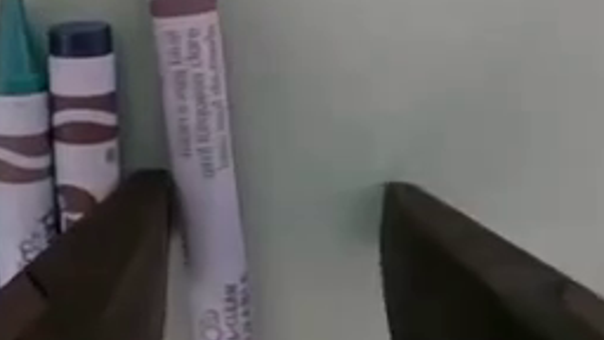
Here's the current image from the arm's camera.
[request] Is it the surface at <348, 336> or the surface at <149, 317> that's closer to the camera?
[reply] the surface at <149, 317>
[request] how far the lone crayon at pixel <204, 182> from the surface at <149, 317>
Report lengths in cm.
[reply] 1.9 cm
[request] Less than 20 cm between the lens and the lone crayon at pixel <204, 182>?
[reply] yes
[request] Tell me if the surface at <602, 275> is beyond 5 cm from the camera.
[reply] yes
